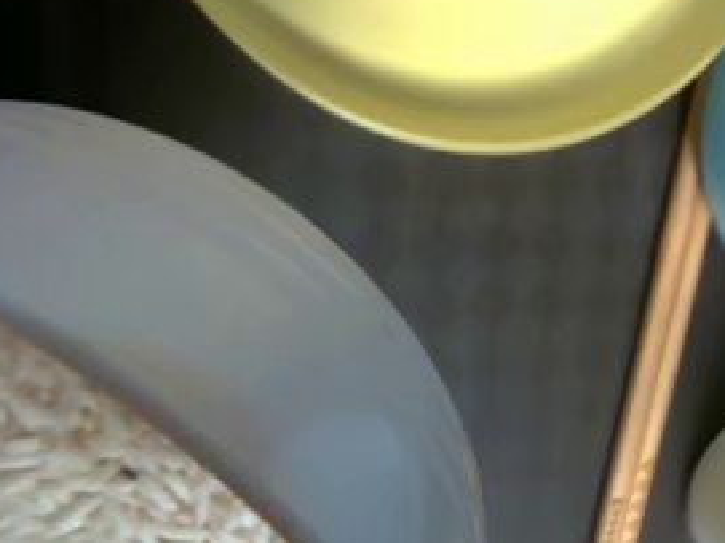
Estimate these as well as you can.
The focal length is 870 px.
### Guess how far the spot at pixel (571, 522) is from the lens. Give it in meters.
approx. 0.272 m

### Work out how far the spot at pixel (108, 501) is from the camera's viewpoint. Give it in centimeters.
approx. 13.5 cm

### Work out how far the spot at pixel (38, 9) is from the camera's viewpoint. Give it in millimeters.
approx. 199 mm

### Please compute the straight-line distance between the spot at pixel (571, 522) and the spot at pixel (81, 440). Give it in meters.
approx. 0.185 m

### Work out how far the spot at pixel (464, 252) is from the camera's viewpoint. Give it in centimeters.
approx. 24.0 cm

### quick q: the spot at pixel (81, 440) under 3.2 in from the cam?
no

